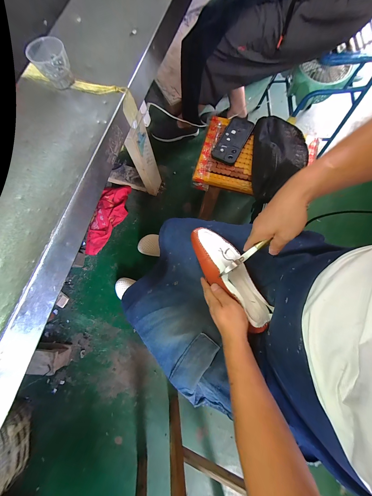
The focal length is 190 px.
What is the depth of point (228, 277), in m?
0.371
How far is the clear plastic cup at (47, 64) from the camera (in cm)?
34.8
